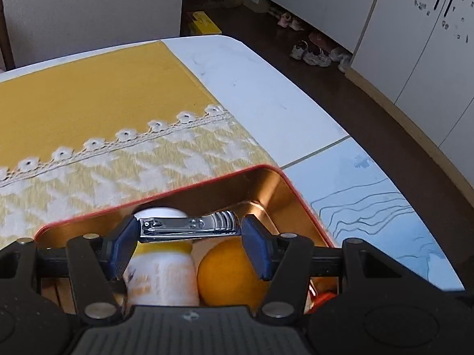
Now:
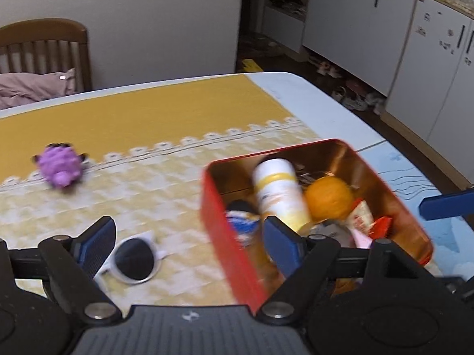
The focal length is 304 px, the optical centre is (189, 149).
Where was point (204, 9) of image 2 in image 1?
out of view
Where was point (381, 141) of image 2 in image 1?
[344, 137]
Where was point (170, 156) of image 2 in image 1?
[33, 181]
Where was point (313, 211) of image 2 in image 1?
[209, 299]
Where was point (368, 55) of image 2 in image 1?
[333, 9]
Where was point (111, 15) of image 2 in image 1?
out of view
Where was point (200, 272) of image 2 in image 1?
out of view
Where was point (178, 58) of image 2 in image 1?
[114, 15]
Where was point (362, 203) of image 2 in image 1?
hidden
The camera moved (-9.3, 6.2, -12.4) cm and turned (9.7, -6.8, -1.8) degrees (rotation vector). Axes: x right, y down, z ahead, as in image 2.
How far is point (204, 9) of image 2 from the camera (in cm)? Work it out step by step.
Same point in image 1: out of view, so can't triangulate
Estimated depth ≈ 118.9 cm
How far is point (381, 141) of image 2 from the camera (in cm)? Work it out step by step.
Same point in image 1: (344, 137)
Lens distortion: too large to triangulate
Estimated depth ≈ 44.4 cm
